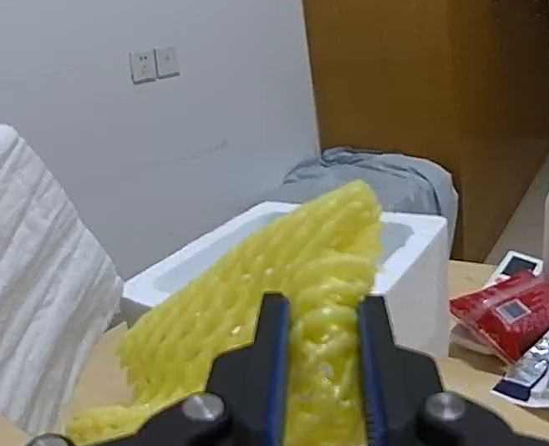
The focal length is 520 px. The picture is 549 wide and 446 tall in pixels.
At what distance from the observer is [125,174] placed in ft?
4.511

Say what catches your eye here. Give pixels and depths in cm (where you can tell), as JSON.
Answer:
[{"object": "box", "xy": [414, 270], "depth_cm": 31.8}, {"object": "yellow foam net", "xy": [325, 290]}]

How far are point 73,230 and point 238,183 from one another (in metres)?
1.456

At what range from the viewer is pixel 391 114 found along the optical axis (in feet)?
6.038

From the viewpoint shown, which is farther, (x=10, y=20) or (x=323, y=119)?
(x=323, y=119)

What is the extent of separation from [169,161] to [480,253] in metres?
1.362

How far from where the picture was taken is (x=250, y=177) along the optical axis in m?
1.771

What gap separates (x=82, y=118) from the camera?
1.242 m

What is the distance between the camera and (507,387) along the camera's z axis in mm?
398

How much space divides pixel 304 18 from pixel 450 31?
60.0 cm

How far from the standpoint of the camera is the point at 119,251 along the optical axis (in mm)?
1387

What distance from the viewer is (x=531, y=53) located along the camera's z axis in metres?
2.703

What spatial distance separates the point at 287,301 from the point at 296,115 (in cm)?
186.5

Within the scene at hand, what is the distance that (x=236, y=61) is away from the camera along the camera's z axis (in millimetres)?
1648

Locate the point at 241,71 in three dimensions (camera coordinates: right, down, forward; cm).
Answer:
(-11.5, -50.8, 167.7)

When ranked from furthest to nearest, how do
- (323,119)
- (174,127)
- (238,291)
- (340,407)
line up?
1. (323,119)
2. (174,127)
3. (238,291)
4. (340,407)

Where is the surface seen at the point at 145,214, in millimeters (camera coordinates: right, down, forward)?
(-370, -21, 1443)
